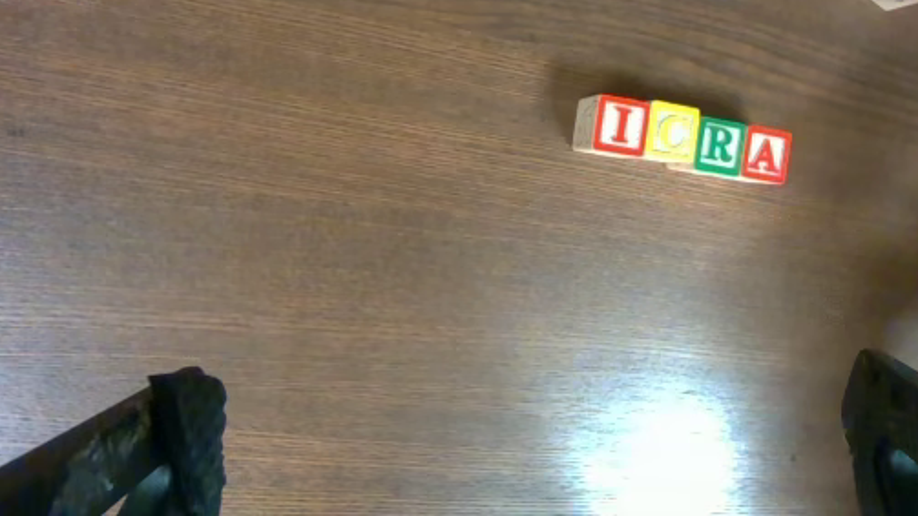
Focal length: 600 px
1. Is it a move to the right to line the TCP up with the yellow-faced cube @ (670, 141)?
yep
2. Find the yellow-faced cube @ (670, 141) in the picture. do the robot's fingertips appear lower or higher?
The robot's fingertips are lower in the picture.
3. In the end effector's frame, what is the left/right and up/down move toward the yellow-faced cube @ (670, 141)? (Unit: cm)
It's 8.4 centimetres right and 4.6 centimetres down in the gripper's frame.
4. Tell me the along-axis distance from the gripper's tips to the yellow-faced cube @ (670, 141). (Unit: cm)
Something like 22.8 centimetres.
